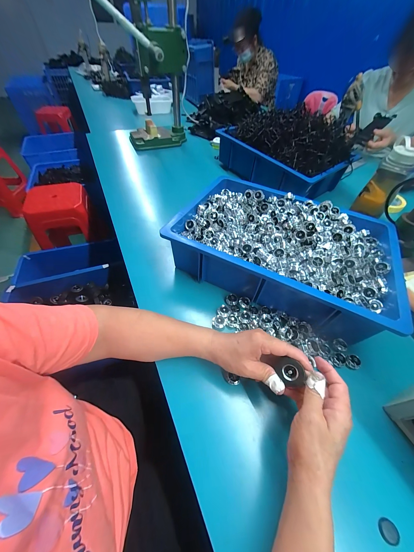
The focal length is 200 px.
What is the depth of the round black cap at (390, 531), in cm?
23.9
